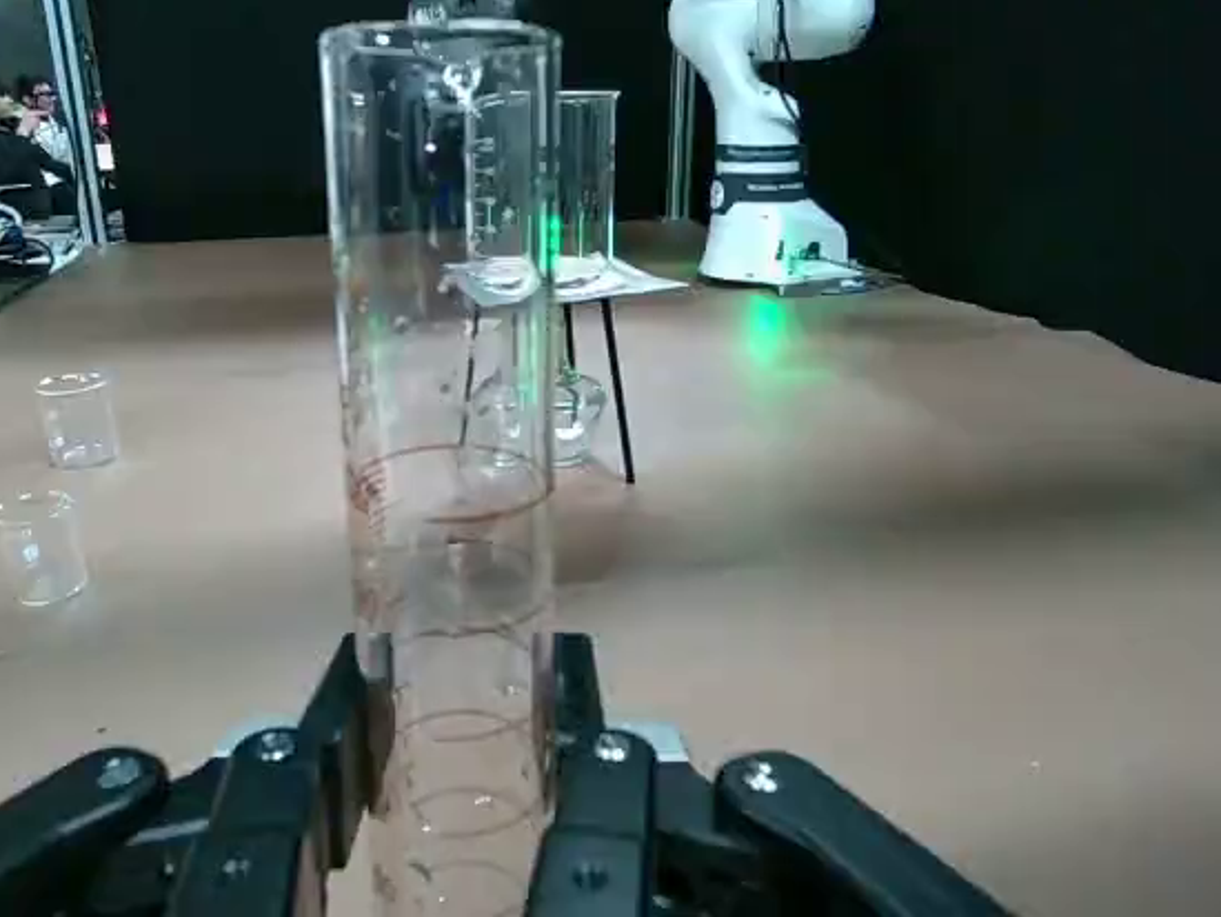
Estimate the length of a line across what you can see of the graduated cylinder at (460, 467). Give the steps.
Physical span ≈ 2.8 cm
Edges: (345, 467), (553, 467)
Apparent span = 553 - 345 = 208 px
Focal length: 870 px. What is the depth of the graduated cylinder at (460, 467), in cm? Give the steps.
Distance from the camera = focal length · physical span / apparent span = 870 · 2.8 / 208 = 11.7 cm
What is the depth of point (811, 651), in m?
0.396
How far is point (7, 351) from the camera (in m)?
0.914
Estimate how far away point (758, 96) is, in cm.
109.4
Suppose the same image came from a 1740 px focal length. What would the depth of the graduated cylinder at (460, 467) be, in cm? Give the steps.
Distance from the camera = focal length · physical span / apparent span = 1740 · 2.8 / 208 = 23.4 cm
